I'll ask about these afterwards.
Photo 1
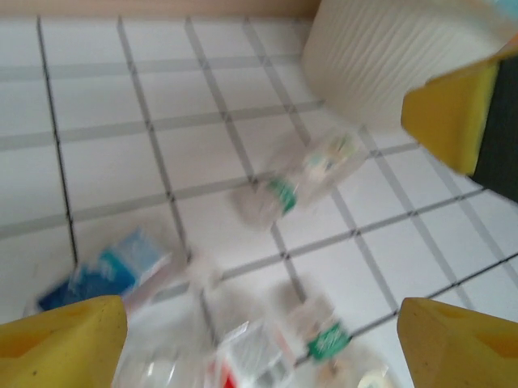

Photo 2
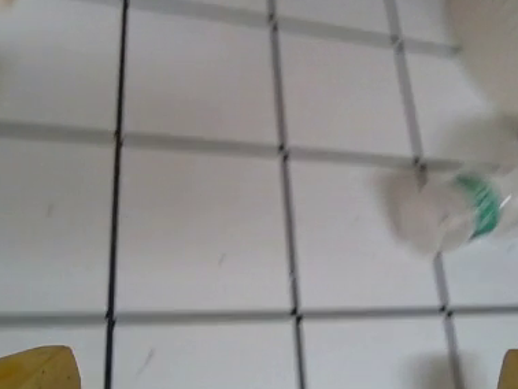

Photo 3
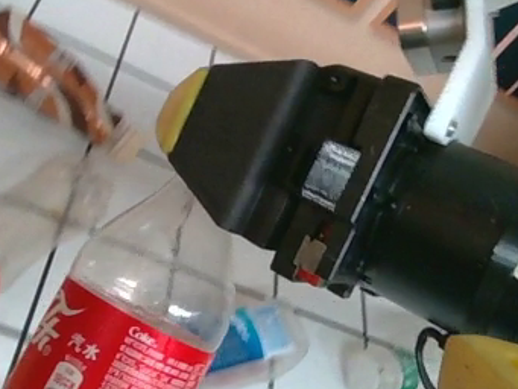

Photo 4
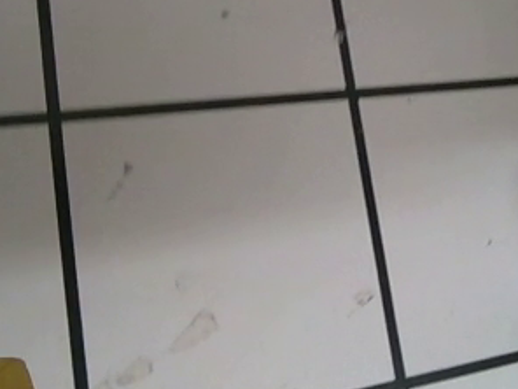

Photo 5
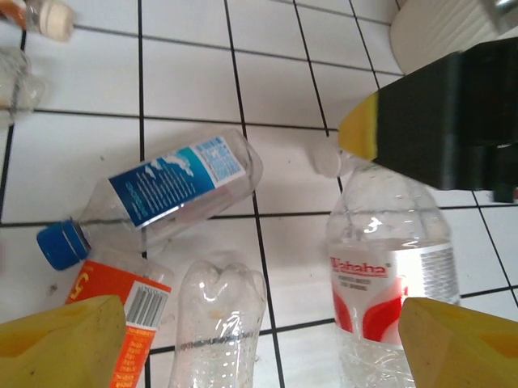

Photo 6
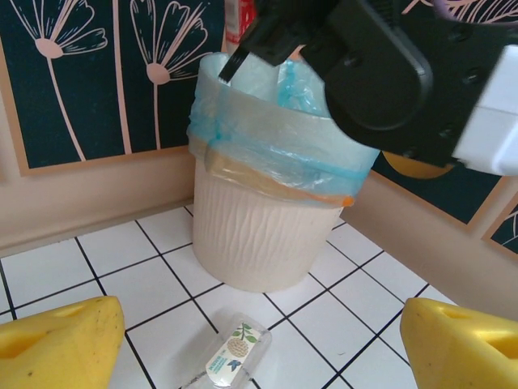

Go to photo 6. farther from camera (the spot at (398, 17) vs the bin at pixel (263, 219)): bin at pixel (263, 219)
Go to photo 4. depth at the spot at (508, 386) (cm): 24.2
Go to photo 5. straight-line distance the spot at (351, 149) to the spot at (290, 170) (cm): 15.8
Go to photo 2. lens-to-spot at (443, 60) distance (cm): 41.1
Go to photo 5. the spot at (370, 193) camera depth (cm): 17.5
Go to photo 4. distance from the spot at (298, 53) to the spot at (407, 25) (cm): 4.5
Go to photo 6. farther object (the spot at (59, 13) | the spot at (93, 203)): spot at (93, 203)
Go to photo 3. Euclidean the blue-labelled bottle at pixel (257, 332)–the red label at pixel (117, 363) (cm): 26.3
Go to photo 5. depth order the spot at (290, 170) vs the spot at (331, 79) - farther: spot at (331, 79)
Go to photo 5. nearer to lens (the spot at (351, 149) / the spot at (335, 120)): spot at (351, 149)
